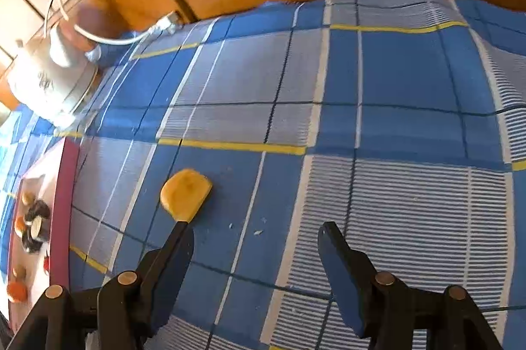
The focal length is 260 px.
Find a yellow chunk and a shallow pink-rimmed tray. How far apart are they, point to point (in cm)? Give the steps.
Yellow chunk: at (183, 193), depth: about 20.8 cm
Shallow pink-rimmed tray: at (49, 178), depth: about 34.8 cm
Gap in the image plane: about 29.1 cm
Depth gap = 34.8 - 20.8 = 14.0 cm
Straight-line distance = sqrt(gap in the image plane^2 + depth gap^2) = sqrt(29.1^2 + 14.0^2) = 32.3 cm
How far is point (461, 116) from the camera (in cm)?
16.8
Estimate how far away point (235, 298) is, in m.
0.175
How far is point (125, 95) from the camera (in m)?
0.353
